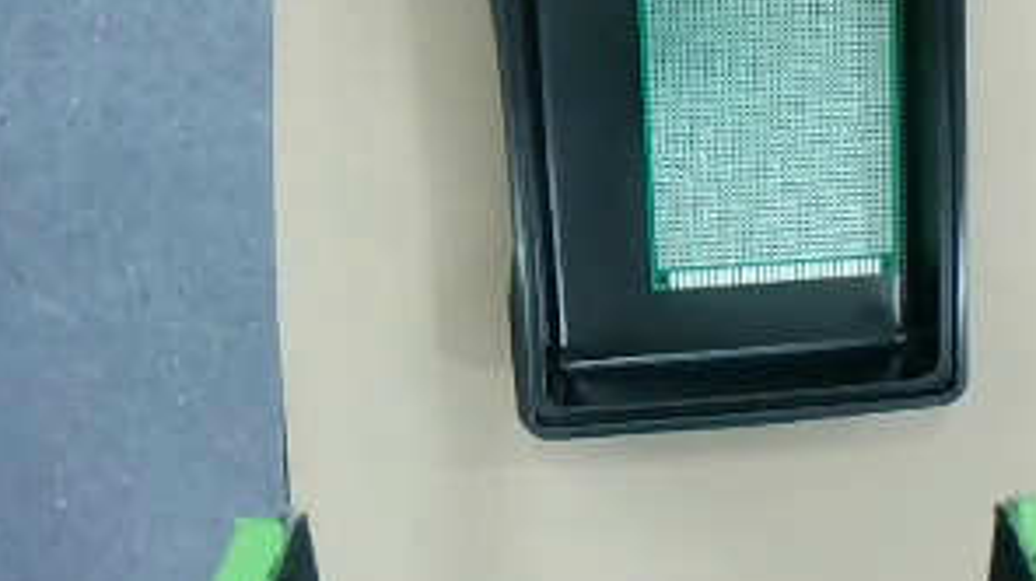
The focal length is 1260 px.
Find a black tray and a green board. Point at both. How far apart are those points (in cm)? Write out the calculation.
Black tray: pixel (621, 351), depth ≈ 40.0 cm
Green board: pixel (768, 1), depth ≈ 38.1 cm
Gap in the image plane ≈ 11.9 cm
Depth gap = 40.0 - 38.1 = 1.9 cm
Straight-line distance = sqrt(gap in the image plane^2 + depth gap^2) = sqrt(11.9^2 + 1.9^2) = 12.1 cm
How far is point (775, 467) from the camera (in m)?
0.415
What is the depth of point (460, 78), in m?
0.382
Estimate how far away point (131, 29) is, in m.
1.223
